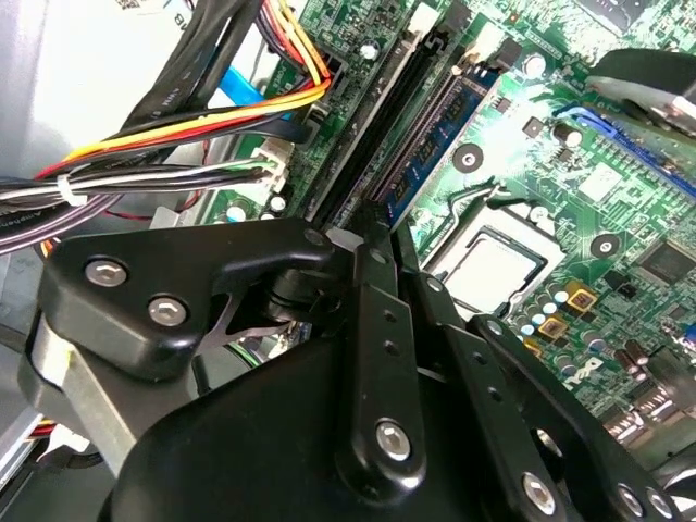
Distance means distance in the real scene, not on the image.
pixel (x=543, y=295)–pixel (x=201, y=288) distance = 16.3 cm
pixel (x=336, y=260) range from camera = 12.3 cm
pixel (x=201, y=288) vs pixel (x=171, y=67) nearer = pixel (x=201, y=288)
